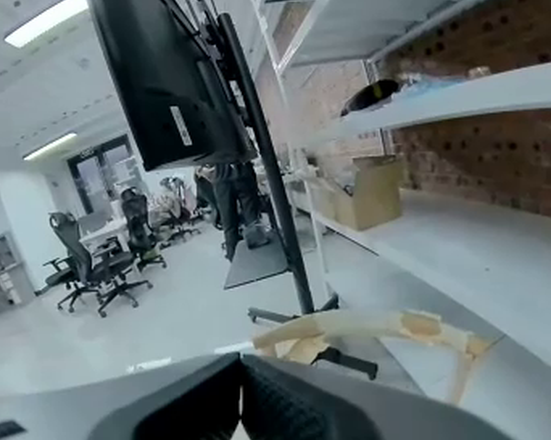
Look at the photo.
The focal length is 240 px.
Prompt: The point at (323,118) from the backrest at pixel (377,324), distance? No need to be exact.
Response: 8 feet.

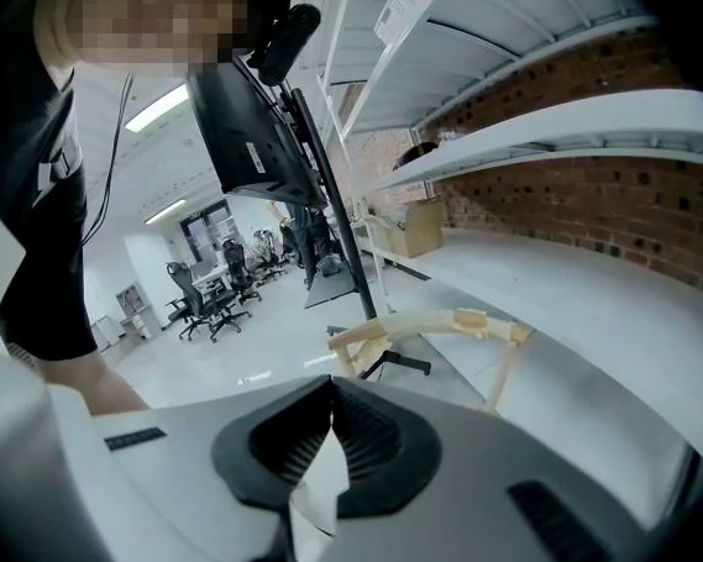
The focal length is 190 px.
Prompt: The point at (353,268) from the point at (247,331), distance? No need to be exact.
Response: 6 feet.

